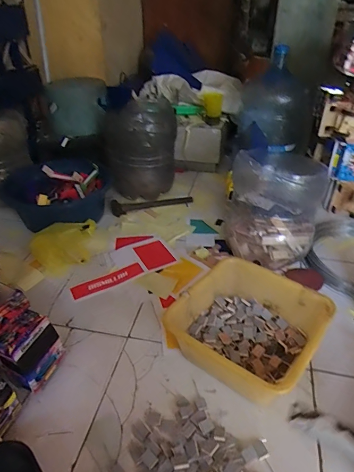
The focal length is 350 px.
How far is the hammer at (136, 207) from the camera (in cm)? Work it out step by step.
Edges: (109, 205), (192, 202)
Real span across the view ~ 30.3 cm
Span in the image = sqrt((192 - 109)**2 + (205 - 202)**2) = 83 px
Depth = focal length * real span / span in the image = 350 * 30.3 / 83 = 127.8 cm
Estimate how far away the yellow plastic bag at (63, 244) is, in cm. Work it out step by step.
Edges: (30, 254), (96, 225)
Real span across the view ~ 21.6 cm
Span in the image = sqrt((96 - 30)**2 + (254 - 225)**2) = 72 px
Depth = focal length * real span / span in the image = 350 * 21.6 / 72 = 105.0 cm
